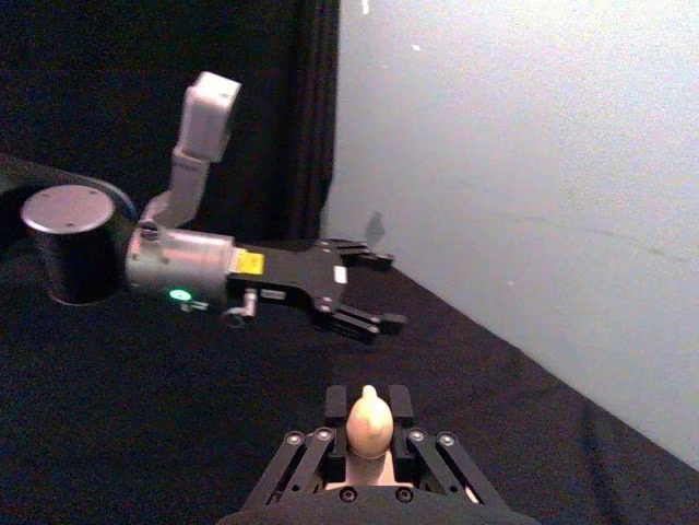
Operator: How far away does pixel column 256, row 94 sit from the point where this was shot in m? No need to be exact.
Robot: 0.91
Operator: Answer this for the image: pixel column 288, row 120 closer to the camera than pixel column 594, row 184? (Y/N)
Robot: N.
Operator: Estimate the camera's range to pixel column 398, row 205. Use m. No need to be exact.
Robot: 0.77
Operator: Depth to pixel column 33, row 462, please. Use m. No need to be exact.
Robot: 0.31
